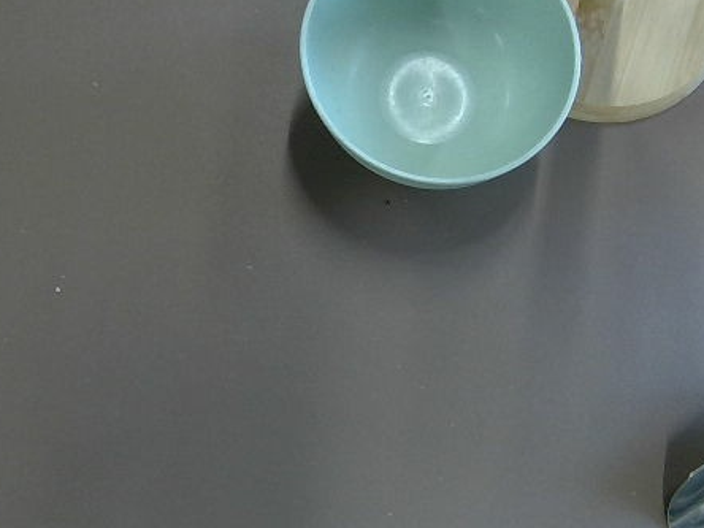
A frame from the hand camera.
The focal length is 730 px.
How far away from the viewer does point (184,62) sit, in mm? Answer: Approx. 407 millimetres
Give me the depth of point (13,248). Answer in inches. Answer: Approx. 15.2 inches
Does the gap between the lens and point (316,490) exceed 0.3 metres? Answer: Yes
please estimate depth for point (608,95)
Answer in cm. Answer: Approx. 39.9 centimetres
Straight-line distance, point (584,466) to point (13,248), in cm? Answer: Approx. 31.4 centimetres
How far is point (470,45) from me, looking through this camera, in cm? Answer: Approx. 39.9 centimetres
